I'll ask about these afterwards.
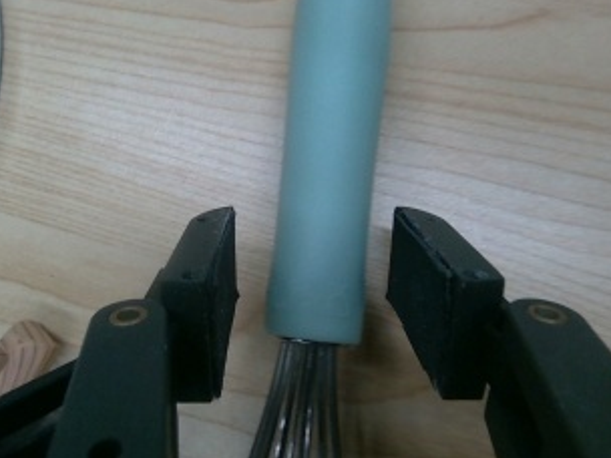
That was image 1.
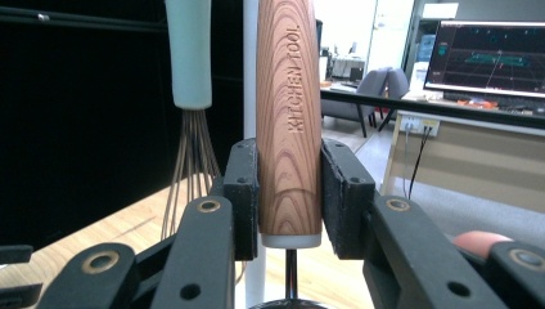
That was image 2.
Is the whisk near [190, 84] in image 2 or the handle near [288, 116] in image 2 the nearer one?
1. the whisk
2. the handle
2
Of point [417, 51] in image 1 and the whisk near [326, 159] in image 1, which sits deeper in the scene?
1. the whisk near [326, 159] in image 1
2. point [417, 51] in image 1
2
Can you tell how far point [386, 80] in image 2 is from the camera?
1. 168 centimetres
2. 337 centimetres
2
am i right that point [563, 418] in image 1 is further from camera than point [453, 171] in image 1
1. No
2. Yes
1
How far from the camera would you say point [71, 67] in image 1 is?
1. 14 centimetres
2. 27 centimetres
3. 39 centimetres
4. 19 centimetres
1
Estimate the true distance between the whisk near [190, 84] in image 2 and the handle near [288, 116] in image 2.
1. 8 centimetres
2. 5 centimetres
1
